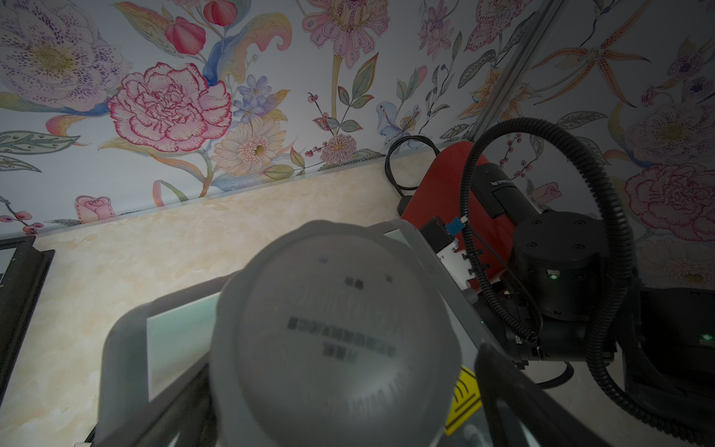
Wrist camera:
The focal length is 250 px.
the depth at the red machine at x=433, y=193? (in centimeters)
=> 38.0 centimeters
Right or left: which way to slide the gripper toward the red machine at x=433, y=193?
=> Right
